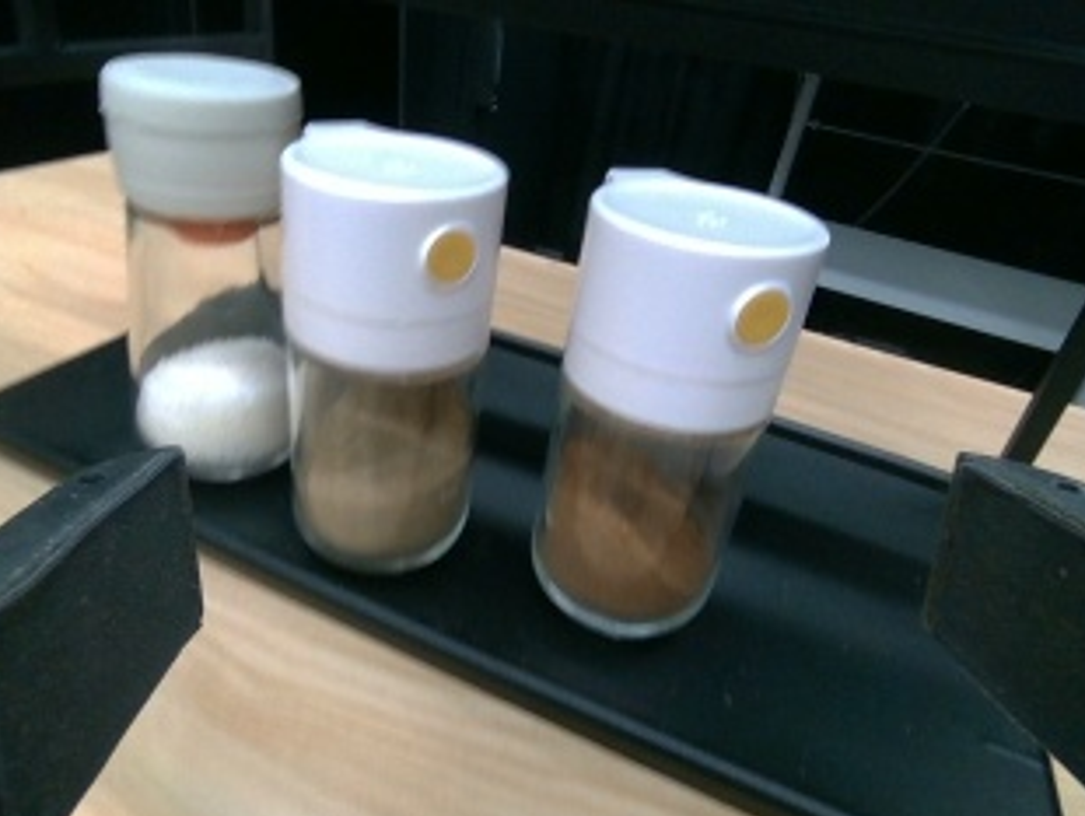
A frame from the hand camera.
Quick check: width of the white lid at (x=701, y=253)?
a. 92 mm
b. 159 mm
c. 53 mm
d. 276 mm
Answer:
c
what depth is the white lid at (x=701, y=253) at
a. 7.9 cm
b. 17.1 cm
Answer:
b
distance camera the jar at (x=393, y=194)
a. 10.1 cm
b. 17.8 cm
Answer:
b
